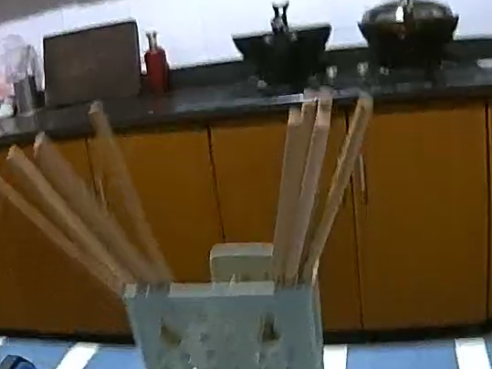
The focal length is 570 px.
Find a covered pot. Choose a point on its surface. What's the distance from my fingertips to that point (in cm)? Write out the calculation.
Where the fingertips would meet: at (282, 350), depth ≈ 12.9 cm
Covered pot: at (409, 23), depth ≈ 156.1 cm
Ahead = object depth − fingertip depth = 156.1 − 12.9 = 143.2 cm
Right of the fingertips ≈ 38.1 cm
Down from the fingertips ≈ -53.7 cm
Distance = √(ahead² + right² + down²) = √(143.2² + 38.1² + (-53.7)²) = 157.6 cm
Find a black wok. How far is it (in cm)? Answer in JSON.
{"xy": [281, 47], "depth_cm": 163.0}
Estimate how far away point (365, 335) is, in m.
1.672
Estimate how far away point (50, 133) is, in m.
1.615
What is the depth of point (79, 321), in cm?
181.2
